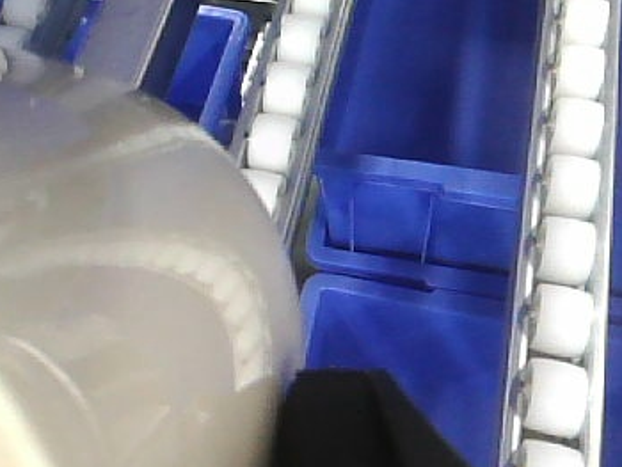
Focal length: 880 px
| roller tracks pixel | x=573, y=139 |
